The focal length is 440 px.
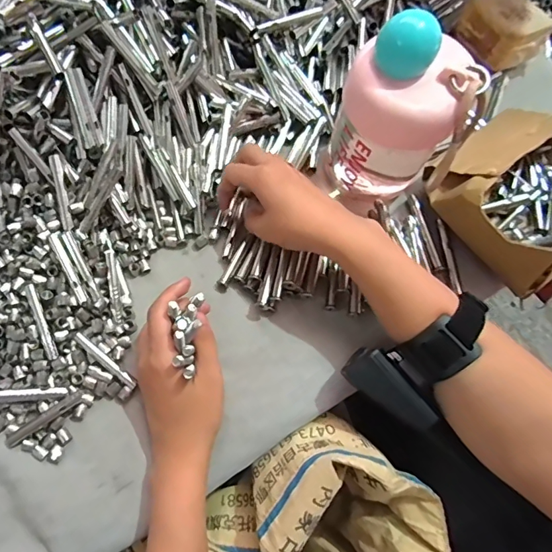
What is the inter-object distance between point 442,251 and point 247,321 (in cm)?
19.3

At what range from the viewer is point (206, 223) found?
413 millimetres

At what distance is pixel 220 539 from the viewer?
360 mm

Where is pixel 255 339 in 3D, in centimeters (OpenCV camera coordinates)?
(-2.0, 5.7, 38.4)

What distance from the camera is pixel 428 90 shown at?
33.5 centimetres

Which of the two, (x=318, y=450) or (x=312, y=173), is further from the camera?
(x=312, y=173)

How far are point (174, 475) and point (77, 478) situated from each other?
8.8 centimetres

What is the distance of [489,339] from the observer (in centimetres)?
32.8

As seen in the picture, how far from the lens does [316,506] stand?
1.062 feet

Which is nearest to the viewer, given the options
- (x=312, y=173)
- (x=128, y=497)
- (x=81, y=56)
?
(x=128, y=497)

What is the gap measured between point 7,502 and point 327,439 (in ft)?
0.845

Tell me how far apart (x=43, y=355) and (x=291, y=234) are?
227 millimetres

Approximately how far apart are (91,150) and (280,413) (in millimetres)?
284

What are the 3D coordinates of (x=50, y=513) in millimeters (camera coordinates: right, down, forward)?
(-173, 183, 308)

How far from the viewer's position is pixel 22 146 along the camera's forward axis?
0.345 m

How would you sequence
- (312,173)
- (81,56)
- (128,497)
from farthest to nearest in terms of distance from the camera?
(312,173) → (81,56) → (128,497)

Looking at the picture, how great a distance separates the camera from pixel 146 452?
1.104ft

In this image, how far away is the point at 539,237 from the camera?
44.9 cm

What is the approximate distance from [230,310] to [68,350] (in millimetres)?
145

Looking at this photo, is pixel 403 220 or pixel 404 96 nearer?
pixel 404 96

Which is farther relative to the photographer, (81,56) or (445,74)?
(81,56)

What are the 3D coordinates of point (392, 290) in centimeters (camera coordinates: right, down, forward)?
(8.2, 1.1, 33.3)

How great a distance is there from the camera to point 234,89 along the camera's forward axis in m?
0.439
